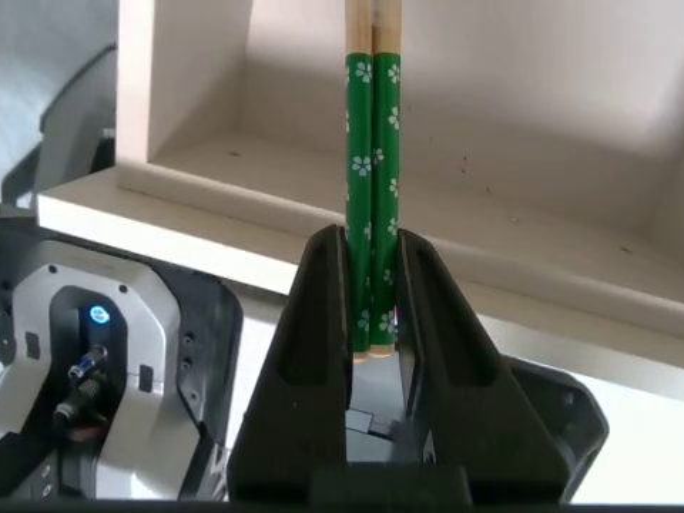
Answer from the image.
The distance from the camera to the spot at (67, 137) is 542 millimetres.
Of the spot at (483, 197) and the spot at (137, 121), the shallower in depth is the spot at (137, 121).
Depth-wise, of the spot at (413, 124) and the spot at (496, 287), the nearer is the spot at (496, 287).
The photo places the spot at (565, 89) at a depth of 339 millimetres.
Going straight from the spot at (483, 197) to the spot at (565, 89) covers 95 millimetres.
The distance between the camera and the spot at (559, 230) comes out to 321 millimetres.
